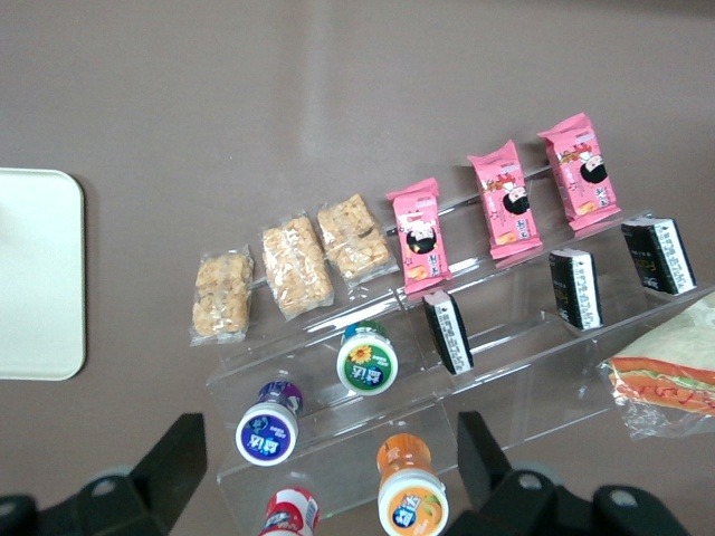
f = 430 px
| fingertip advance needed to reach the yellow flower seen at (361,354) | 0.23 meters |
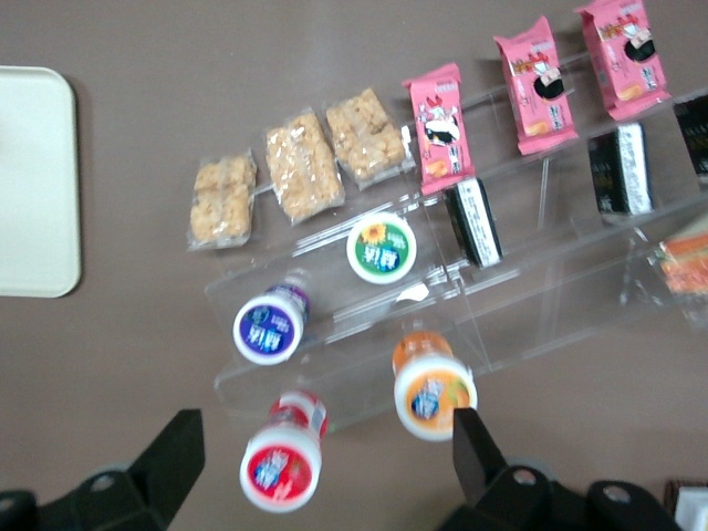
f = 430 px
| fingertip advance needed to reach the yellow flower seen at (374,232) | 0.19 meters |
